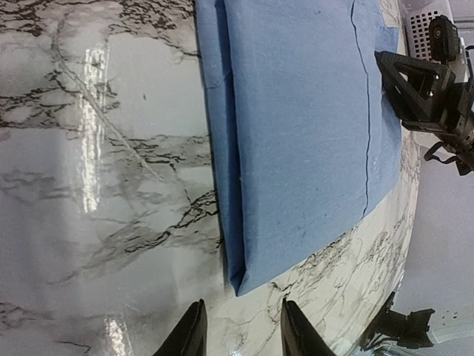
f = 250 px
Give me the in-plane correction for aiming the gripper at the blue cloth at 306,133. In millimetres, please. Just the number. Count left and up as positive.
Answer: [-38, +54]
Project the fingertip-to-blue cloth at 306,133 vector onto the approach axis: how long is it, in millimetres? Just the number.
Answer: 80
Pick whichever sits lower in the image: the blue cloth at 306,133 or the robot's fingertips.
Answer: the robot's fingertips
